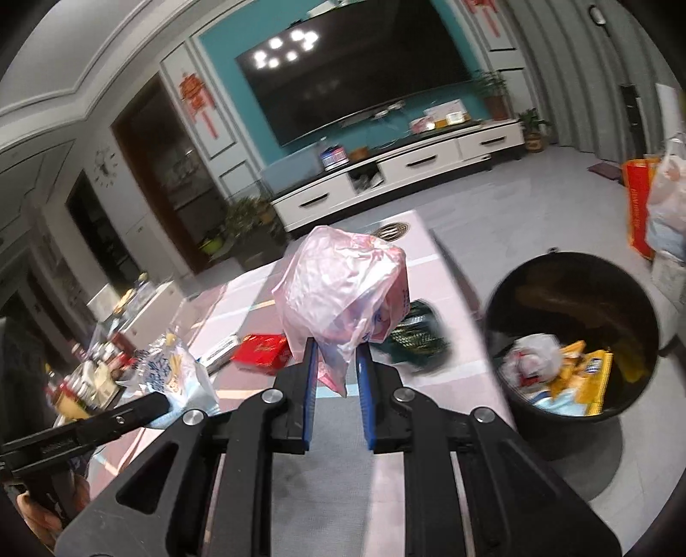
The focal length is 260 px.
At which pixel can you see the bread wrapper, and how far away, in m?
(176, 369), 0.146 m

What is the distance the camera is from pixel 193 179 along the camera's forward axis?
2566mm

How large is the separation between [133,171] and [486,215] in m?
3.222

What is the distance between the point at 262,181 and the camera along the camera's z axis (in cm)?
210.6

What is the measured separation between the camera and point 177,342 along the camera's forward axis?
0.522ft

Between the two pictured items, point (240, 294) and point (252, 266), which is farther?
point (252, 266)

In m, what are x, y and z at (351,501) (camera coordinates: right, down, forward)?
(0.010, 0.185, 0.161)

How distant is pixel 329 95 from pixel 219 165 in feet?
3.695

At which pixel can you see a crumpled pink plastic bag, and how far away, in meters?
(339, 291), 0.104 meters

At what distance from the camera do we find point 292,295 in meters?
0.120

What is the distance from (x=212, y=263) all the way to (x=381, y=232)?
2.829m

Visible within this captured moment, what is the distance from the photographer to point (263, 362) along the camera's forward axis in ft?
1.063

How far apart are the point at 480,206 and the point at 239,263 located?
1726 millimetres

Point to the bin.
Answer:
(575, 339)

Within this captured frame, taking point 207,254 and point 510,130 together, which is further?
point 207,254

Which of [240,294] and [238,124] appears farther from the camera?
[238,124]

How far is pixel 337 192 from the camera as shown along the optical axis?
1.840 m

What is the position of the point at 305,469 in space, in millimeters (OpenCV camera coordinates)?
(-32, 181, 201)

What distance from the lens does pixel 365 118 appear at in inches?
69.88

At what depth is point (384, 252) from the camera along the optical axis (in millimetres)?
104

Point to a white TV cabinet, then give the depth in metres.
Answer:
(407, 180), 1.764 metres

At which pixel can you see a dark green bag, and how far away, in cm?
(416,334), 23.5 cm
